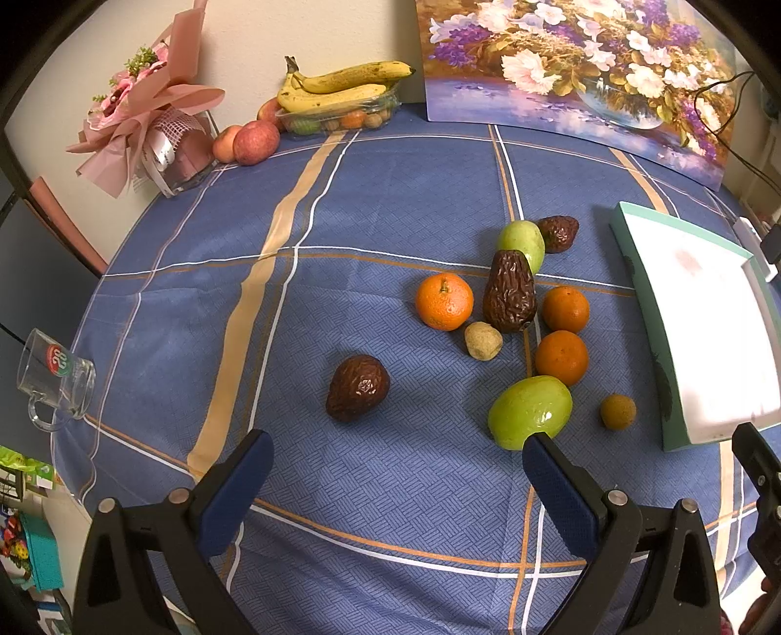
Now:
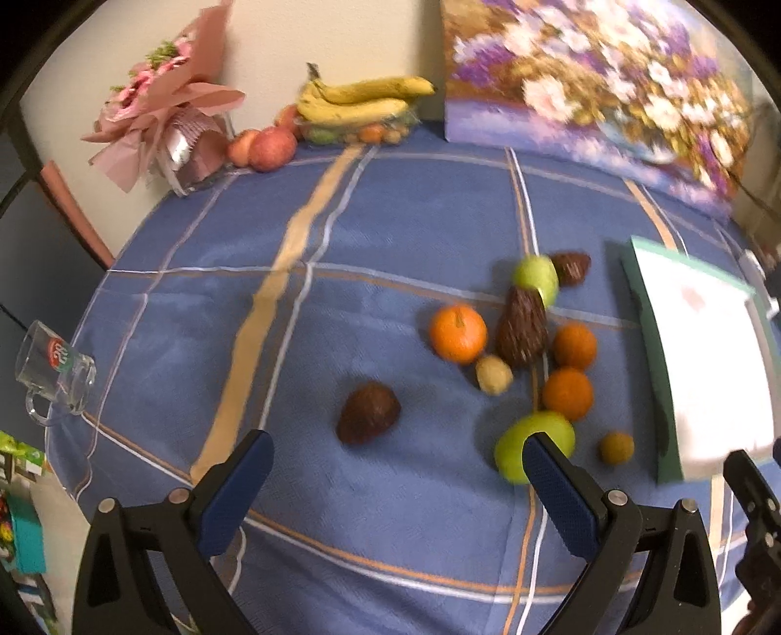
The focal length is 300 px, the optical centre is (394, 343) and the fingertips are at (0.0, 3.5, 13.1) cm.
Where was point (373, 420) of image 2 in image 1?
[362, 394]
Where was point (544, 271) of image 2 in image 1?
[529, 235]
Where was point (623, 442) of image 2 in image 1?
[624, 406]
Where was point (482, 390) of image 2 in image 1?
[472, 356]
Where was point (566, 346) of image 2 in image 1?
[557, 308]
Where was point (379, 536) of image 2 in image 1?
[376, 513]
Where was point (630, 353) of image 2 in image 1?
[625, 316]
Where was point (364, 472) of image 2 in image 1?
[357, 448]
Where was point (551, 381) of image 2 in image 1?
[543, 345]
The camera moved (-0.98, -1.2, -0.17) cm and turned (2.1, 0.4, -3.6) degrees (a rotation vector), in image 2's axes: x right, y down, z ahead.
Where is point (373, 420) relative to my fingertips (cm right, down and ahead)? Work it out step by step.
Same point in image 1: (362, 394)
Lens distortion: small
Corrected for the turn = (362, 394) rotated by (-2.1, -0.4, 3.6) degrees = (356, 403)
Disparity in x = 356 - 373 = -17 px
Pixels from centre = 356 - 394 = -38 px
Depth = (focal length * move right - pixels from centre * move ahead) / disparity = (300 * (-0.98) - (-38) * (-0.17)) / (-17) = (-294 - 6.46) / (-17) = -300.46 / (-17) = 17.7 cm
Right of the camera = (x - centre x) * depth / focal length = (373 - 394) * 17.7 / 300 = -1.2 cm
Down from the camera = (y - centre y) * depth / focal length = (420 - 343) * 17.7 / 300 = 4.5 cm
Offset = (right, down, depth) - fingertips = (-1.2, 4.5, 17.7) - (0.0, 3.5, 13.1) = (-1.2, 1.0, 4.6) cm
Between the fingers? no
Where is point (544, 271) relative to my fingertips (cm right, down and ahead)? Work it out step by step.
Same point in image 1: (529, 235)
Lens distortion: too large to triangulate
Depth by eye: about 20.1 cm
Right of the camera: about 11.2 cm
Down from the camera: about -5.4 cm
Offset = (right, down, depth) - fingertips = (11.2, -5.4, 20.1) - (0.0, 3.5, 13.1) = (11.2, -8.9, 7.0) cm
Between the fingers? no
